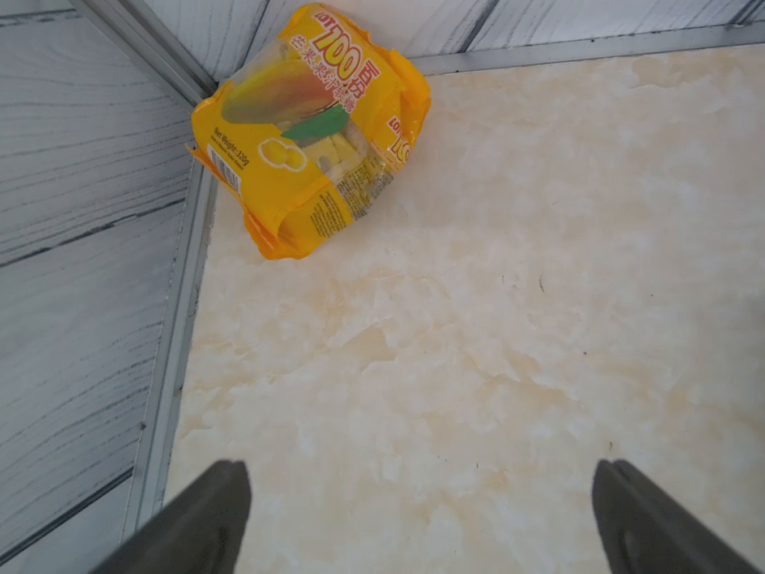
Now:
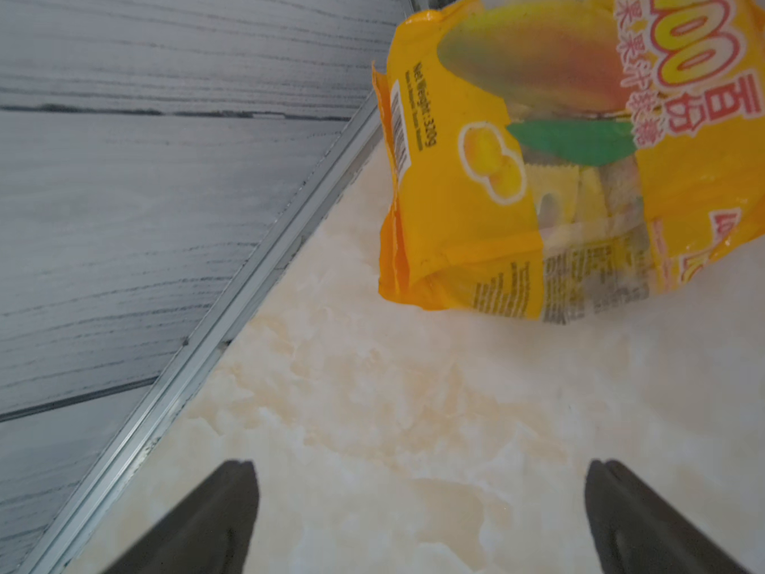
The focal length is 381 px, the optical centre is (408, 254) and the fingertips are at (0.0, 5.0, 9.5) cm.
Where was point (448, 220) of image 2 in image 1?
[277, 191]
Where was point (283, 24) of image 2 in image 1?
[106, 153]
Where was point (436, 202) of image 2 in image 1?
[265, 188]
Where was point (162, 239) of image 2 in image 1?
[90, 343]
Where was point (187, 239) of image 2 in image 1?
[108, 336]
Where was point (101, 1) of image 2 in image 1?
out of view
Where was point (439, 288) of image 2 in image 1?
[297, 241]
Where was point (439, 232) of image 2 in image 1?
[275, 200]
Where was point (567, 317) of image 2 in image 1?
[365, 209]
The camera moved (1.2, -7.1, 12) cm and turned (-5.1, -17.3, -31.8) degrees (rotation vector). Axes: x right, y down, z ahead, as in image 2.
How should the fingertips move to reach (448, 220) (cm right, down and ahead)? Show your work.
Same point in image 1: (277, 191)
Lens distortion: small
Without the rotation = (277, 191) rotated by (5.1, 17.3, 31.8) degrees = (450, 132)
Shift in y = 132 - 220 = -88 px
Pixels from centre = 132 - 254 = -122 px
Depth = (focal length * move down - pixels from centre * move ahead) / shift = (381 * (-7.1) - (-122) * 12) / (-88) = (-2705.1 - (-1464)) / (-88) = -1241.1 / (-88) = 14.1 cm
Right of the camera = (x - centre x) * depth / focal length = (448 - 408) * 14.1 / 381 = 1.5 cm
Down from the camera = (y - centre y) * depth / focal length = (220 - 254) * 14.1 / 381 = -1.3 cm
From the fingertips = (right, down, depth) - fingertips = (1.5, -1.3, 14.1) - (0.0, 5.0, 9.5) = (1.5, -6.3, 4.6) cm
Would closing now pinch that exact spot? no
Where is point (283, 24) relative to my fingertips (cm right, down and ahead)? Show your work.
Same point in image 1: (106, 153)
Lens distortion: small, but non-square pixels can throw off triangulation
Estimated depth ≈ 24.3 cm
Right of the camera ≈ -8.0 cm
Down from the camera ≈ -13.8 cm
From the fingertips = (right, down, depth) - fingertips = (-8.0, -13.8, 24.3) - (0.0, 5.0, 9.5) = (-8.0, -18.8, 14.8) cm
Would closing now pinch that exact spot? no
